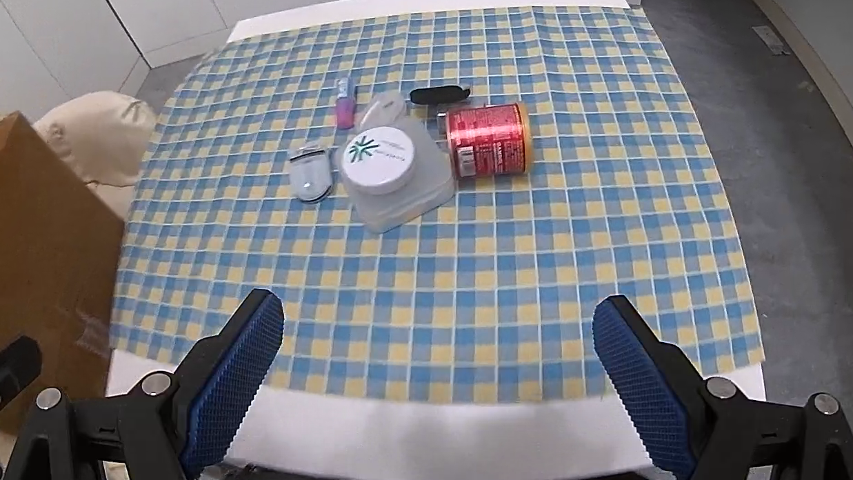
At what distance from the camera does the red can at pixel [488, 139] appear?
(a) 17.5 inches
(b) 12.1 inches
b
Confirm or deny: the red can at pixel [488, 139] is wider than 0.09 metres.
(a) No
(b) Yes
a
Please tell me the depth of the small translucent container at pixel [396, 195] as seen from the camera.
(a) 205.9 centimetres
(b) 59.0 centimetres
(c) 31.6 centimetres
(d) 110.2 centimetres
c
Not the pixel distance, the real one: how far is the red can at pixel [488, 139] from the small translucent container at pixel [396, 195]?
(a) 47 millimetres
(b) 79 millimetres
b
